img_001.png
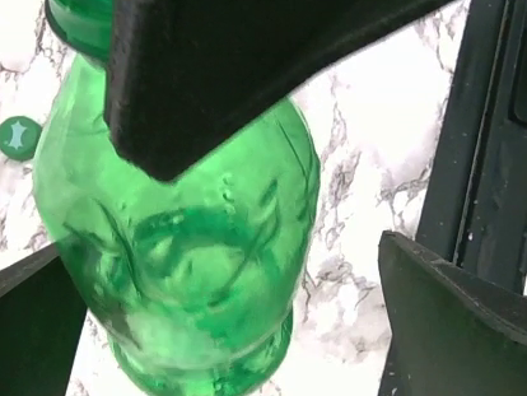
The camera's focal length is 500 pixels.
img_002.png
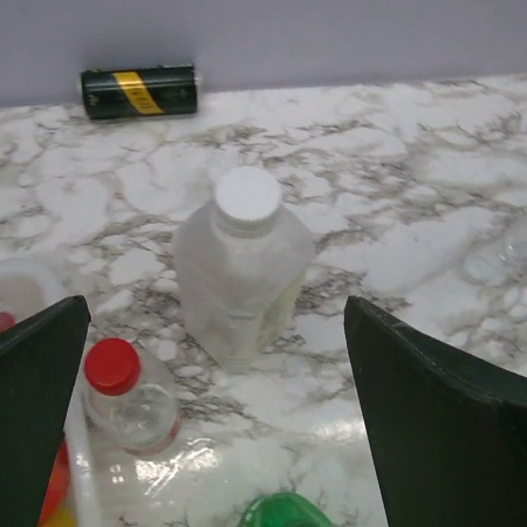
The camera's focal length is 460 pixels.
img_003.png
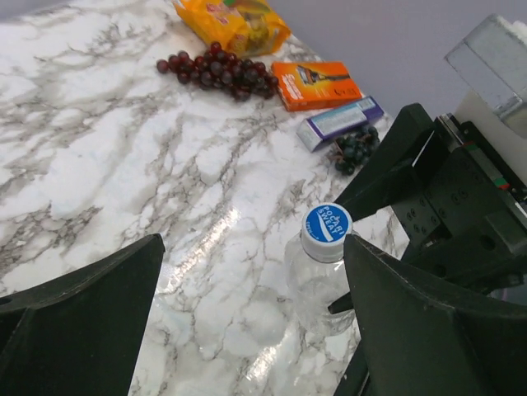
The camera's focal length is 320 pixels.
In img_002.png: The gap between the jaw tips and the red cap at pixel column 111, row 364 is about 135 mm.
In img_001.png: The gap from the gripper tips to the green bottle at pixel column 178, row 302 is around 46 mm.
